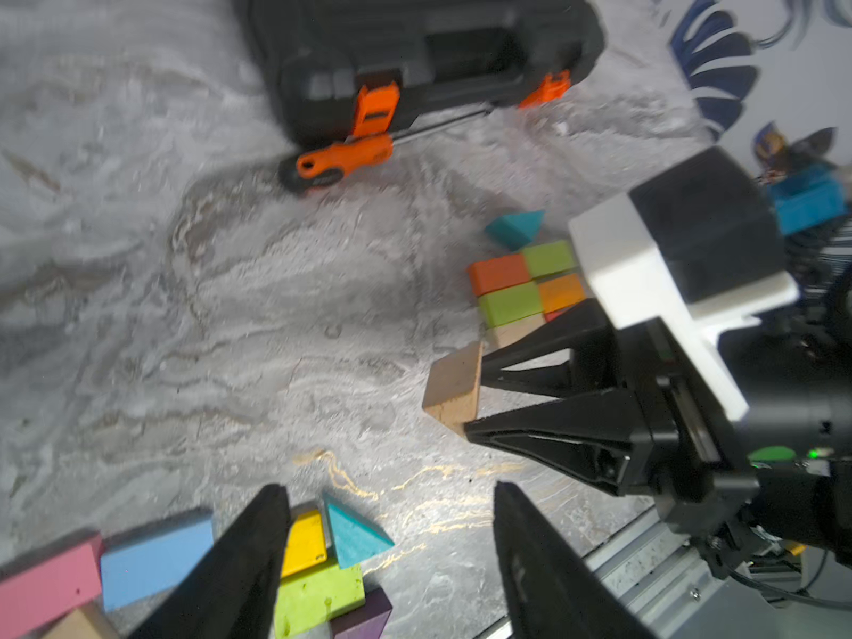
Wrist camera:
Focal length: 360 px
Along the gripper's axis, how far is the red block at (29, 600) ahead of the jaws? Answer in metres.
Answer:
0.045 m
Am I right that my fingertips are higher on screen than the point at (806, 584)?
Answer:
Yes
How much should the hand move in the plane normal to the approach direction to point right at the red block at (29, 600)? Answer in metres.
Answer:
Left 0.203 m, then down 0.142 m
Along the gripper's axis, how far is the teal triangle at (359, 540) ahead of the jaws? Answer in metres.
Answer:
0.086 m
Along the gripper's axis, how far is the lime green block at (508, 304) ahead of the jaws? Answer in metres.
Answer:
0.241 m
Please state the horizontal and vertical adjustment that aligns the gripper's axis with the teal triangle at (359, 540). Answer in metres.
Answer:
Left 0.023 m, then down 0.157 m
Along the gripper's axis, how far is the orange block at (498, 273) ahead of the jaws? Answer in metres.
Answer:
0.258 m
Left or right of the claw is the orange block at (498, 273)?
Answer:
Right
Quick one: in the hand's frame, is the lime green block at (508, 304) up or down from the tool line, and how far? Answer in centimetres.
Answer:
Down 6.8 cm
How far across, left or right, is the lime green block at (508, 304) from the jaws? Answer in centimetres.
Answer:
Right 11.1 cm
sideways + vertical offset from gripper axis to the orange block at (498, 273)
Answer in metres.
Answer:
Right 0.102 m, then down 0.045 m
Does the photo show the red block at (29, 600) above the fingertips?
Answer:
No
